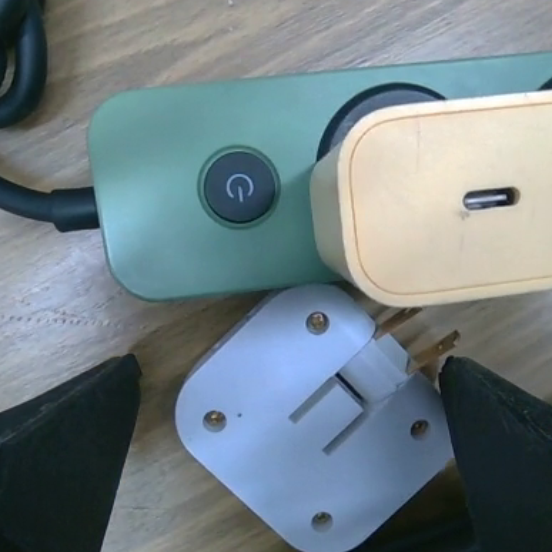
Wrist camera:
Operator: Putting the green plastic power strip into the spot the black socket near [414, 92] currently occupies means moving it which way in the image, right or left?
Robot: right
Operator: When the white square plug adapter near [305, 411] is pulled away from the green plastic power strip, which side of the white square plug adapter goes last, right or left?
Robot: left
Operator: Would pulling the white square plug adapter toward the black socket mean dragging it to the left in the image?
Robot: no
